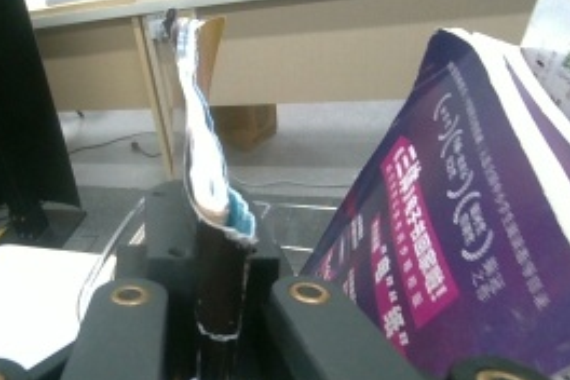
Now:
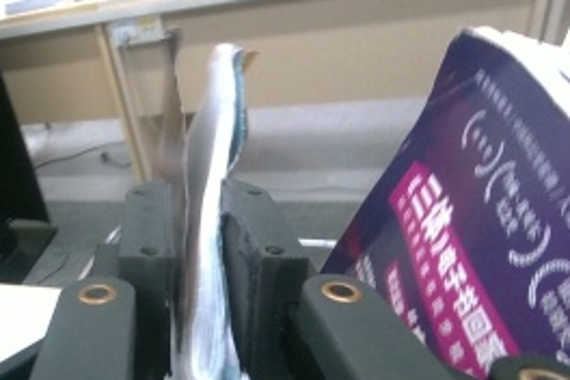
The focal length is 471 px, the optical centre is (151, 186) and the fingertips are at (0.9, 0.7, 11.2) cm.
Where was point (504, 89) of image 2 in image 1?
[464, 75]
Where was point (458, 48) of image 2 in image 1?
[436, 44]
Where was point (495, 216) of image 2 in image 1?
[444, 169]
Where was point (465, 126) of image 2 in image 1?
[437, 104]
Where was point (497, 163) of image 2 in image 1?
[452, 131]
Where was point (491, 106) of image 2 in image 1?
[454, 89]
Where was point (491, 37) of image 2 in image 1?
[460, 35]
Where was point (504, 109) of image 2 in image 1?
[462, 90]
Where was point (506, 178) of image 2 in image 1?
[455, 141]
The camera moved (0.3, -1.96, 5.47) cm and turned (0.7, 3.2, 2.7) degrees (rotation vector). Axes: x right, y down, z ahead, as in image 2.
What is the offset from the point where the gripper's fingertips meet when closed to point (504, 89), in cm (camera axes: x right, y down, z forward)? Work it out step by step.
In image 1: (464, 75)
Lens distortion: small
Without the rotation = (464, 75) rotated by (-0.7, -3.2, -2.7) degrees = (421, 71)
Disparity in x = 421 − 504 = -83 px
Pixels from centre = 421 − 151 = 270 px
Depth = (focal length × move right − pixels from centre × move ahead) ÷ disparity = (471 × 0.3 − 270 × 5.47) ÷ (-83) = (141.3 − 1476.9) ÷ (-83) = -1335.6 ÷ (-83) = 16.1 cm
Right of the camera ≈ 12.2 cm
Down from the camera ≈ -3.4 cm
From the fingertips = (right, down, depth) − fingertips = (12.2, -3.4, 16.1) − (0.9, 0.7, 11.2) = (11.3, -4.1, 4.9) cm
Is that point where the fingertips would close? no
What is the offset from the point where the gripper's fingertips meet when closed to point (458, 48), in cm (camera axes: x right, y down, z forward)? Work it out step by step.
In image 1: (436, 44)
Lens distortion: small
Without the rotation = (436, 44) rotated by (-0.7, -3.2, -2.7) degrees = (394, 42)
Disparity in x = 394 − 458 = -64 px
Pixels from centre = 394 − 151 = 243 px
Depth = (focal length × move right − pixels from centre × move ahead) ÷ disparity = (471 × 0.3 − 243 × 5.47) ÷ (-64) = (141.3 − 1329.21) ÷ (-64) = -1187.91 ÷ (-64) = 18.6 cm
Right of the camera ≈ 12.3 cm
Down from the camera ≈ -5.5 cm
From the fingertips = (right, down, depth) − fingertips = (12.3, -5.5, 18.6) − (0.9, 0.7, 11.2) = (11.4, -6.2, 7.4) cm
Is that point where the fingertips would close? no
